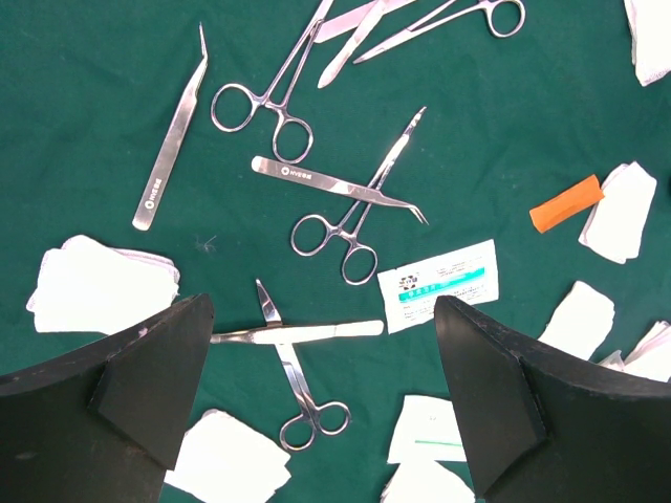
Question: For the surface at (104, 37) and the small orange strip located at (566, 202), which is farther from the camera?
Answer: small orange strip located at (566, 202)

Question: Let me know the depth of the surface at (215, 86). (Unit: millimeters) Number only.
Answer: 238

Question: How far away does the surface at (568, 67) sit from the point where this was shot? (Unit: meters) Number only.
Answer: 0.292

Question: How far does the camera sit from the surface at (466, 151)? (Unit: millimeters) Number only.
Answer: 286

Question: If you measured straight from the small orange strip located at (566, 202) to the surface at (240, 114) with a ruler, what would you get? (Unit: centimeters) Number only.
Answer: 24.8

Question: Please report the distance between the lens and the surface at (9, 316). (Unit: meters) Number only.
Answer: 0.235

